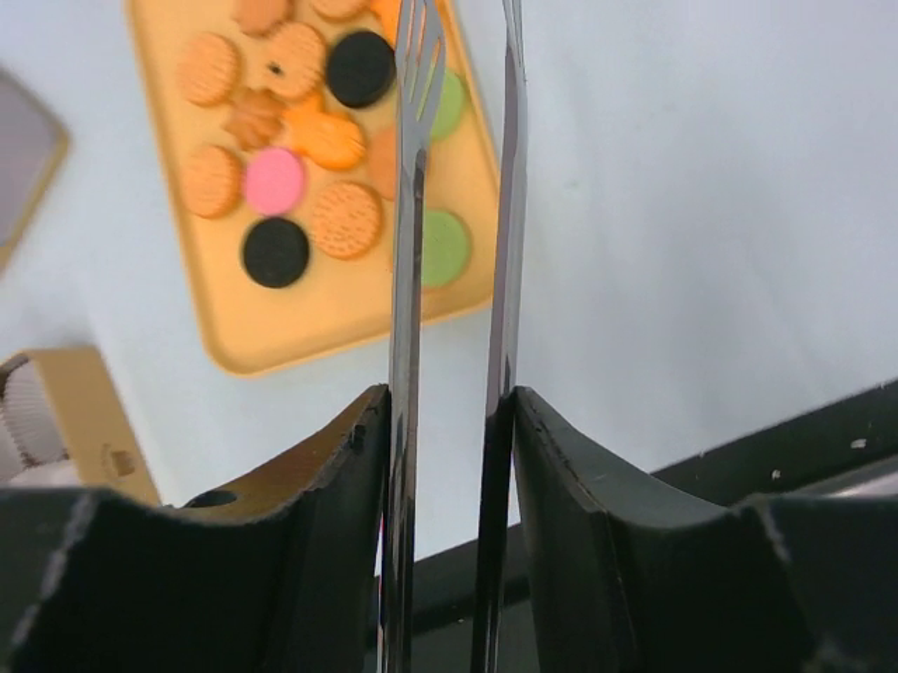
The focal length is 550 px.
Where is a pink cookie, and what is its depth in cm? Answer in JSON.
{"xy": [275, 174], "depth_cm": 35.0}
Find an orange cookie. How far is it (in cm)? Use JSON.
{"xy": [347, 218], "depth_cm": 33.2}
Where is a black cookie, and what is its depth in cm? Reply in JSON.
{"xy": [359, 73], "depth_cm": 32.8}
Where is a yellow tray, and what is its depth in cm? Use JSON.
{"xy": [260, 330], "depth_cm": 36.1}
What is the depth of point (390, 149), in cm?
32.4
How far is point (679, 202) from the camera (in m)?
0.289
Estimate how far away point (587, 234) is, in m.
0.303
